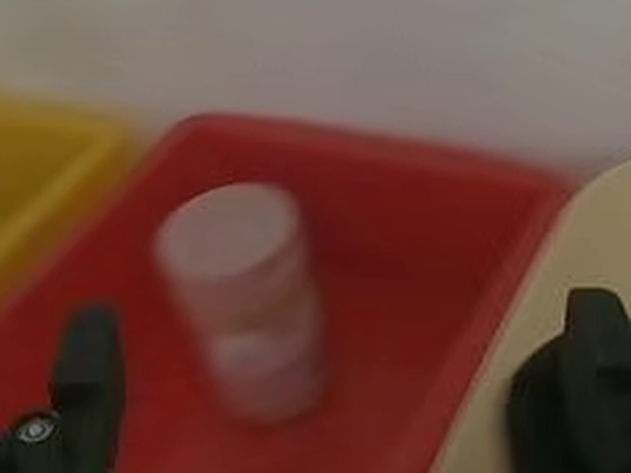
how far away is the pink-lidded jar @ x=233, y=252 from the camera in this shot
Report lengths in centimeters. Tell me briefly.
Looking through the camera, the pink-lidded jar @ x=233, y=252 is about 36 cm away.
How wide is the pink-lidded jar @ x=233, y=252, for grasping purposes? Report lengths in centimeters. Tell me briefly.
To grasp the pink-lidded jar @ x=233, y=252, the gripper must open about 4 cm.
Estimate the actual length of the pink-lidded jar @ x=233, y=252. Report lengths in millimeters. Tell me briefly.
Along its longest axis, the pink-lidded jar @ x=233, y=252 measures 88 mm.
